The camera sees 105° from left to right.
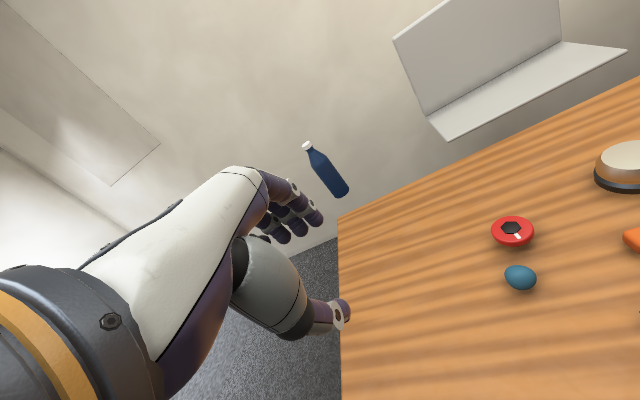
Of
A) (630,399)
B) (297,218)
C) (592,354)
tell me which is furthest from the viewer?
(592,354)

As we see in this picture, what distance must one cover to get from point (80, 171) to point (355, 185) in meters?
1.923

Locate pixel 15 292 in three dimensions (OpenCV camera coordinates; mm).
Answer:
(-62, 19, 50)

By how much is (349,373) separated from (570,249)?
1.513 ft

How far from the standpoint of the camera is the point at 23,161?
1.690 m

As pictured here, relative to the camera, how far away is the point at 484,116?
755 millimetres

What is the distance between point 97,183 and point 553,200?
2.446 metres

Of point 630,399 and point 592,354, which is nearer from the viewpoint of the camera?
point 630,399

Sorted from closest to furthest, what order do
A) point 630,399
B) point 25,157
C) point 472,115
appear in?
point 630,399 < point 472,115 < point 25,157

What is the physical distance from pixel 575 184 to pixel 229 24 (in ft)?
4.657

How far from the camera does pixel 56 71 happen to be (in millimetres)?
1330

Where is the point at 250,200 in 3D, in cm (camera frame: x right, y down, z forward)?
(-3.3, 0.0, 11.6)

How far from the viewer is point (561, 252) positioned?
1.410ft

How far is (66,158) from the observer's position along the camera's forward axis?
166.2 cm

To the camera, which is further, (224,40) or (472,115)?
(224,40)

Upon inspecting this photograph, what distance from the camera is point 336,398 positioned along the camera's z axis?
1.171 meters

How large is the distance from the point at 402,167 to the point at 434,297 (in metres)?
1.215

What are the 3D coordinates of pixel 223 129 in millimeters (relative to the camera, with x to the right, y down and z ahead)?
(-586, -428, 1495)

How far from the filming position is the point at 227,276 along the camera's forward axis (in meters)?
0.083

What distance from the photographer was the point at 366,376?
0.471 metres

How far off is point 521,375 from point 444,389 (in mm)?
111

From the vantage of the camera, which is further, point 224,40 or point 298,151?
point 298,151

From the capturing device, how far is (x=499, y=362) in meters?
0.378
